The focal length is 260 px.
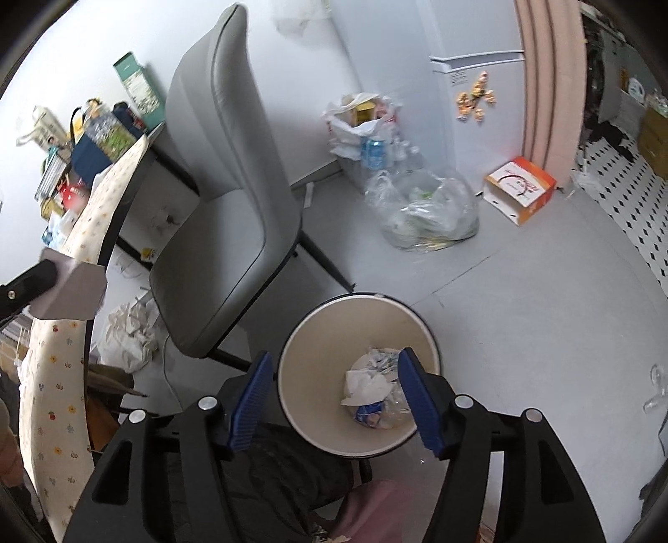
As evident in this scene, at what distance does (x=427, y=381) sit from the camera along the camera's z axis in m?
0.089

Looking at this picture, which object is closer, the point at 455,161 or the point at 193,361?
the point at 455,161

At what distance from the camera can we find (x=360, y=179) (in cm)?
99.6

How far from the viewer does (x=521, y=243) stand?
727 millimetres

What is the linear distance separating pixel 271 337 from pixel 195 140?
70.0cm

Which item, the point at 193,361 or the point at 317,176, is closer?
the point at 193,361

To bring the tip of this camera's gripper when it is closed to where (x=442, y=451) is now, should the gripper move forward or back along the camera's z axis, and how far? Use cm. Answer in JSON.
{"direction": "back", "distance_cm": 6.8}

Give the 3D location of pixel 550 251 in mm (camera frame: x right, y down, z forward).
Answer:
(771, -124, 668)

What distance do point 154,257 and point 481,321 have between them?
137.3 centimetres

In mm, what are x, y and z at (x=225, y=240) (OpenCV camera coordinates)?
(-254, -107, 554)

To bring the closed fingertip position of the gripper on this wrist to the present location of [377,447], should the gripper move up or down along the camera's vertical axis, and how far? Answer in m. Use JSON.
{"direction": "down", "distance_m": 0.189}

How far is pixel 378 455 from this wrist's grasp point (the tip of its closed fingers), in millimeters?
238

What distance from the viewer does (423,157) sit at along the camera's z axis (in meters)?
0.848

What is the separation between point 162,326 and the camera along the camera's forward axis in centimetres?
119.7

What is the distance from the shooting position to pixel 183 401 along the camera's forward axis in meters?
0.910

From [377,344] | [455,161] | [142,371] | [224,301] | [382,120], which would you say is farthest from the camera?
[142,371]

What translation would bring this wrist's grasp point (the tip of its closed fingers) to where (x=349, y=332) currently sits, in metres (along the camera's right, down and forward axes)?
(0.027, 0.049, 0.342)

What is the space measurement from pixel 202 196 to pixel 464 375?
95.4 cm

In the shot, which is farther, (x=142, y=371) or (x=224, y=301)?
(x=142, y=371)

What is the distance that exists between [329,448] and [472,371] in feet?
1.674

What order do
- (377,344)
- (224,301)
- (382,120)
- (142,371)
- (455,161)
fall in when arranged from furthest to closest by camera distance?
(142,371), (382,120), (455,161), (377,344), (224,301)

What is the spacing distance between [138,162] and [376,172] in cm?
70.4

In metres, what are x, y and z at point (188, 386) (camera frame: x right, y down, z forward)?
(-0.643, 0.442, 0.944)

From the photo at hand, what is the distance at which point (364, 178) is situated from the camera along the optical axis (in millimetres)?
940

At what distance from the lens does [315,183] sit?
1243 millimetres

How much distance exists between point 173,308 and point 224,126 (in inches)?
16.74

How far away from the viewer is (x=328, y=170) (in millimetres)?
1200
